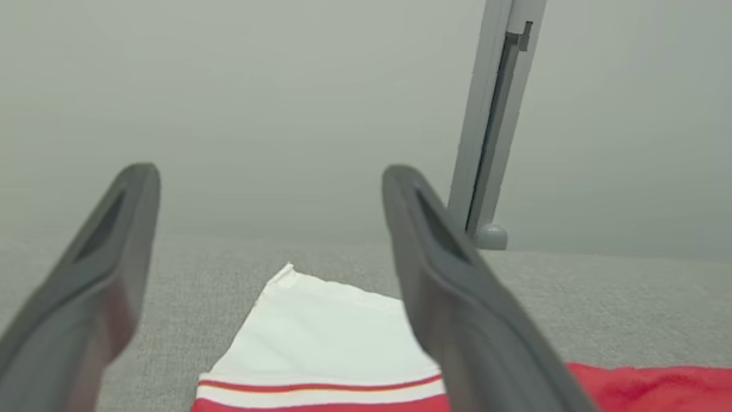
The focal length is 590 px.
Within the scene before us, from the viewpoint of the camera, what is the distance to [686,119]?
75.4 centimetres

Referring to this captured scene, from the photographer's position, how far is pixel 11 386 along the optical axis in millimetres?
62

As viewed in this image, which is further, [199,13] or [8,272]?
[199,13]

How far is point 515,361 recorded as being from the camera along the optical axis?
7.2 cm

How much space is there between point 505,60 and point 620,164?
0.676 feet

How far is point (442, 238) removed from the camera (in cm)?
8.9

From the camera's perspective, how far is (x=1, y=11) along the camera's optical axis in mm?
579

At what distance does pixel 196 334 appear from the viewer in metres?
0.333

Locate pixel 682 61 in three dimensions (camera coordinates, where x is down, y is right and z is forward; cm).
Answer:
(-17.2, 37.2, 71.7)

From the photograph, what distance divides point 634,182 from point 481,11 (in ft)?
1.016

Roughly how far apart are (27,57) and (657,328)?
64.8 cm

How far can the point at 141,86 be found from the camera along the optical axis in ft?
2.096

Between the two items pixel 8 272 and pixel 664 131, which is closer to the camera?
pixel 8 272

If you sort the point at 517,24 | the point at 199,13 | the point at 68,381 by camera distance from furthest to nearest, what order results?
the point at 517,24 → the point at 199,13 → the point at 68,381

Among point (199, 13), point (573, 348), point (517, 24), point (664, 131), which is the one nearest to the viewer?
point (573, 348)

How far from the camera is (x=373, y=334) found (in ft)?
1.152

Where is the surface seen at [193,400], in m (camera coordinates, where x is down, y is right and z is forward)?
(0.096, -0.084, 0.287)

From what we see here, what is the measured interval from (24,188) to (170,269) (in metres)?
0.410

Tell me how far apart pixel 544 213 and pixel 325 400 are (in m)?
0.566

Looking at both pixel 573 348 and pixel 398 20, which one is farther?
pixel 398 20

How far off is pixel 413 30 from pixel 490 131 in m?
0.170

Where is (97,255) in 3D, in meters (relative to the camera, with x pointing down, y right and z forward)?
(0.007, -0.038, 0.079)

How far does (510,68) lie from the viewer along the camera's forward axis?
2.303 ft
